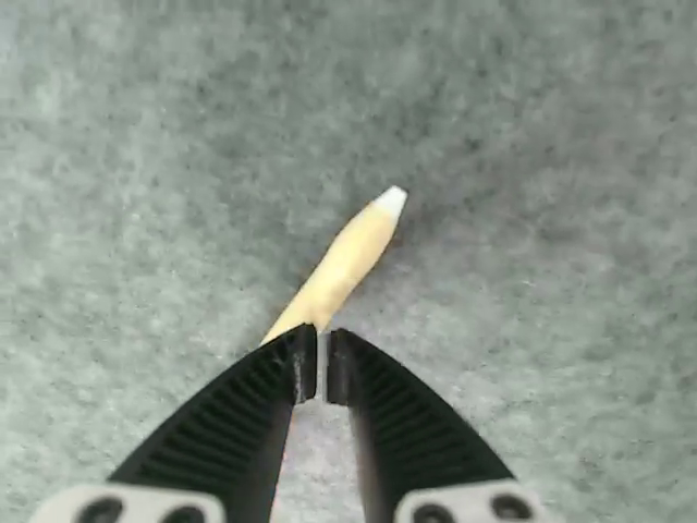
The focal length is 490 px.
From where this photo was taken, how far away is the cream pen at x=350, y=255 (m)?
0.123 m.
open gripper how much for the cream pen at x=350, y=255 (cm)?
Somewhere near 1.2 cm.
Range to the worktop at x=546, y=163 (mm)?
Maybe 117 mm.
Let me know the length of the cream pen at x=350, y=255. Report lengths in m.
I'd guess 0.044 m.
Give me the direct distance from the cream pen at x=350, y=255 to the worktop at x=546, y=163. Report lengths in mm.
Somewhere around 52 mm.
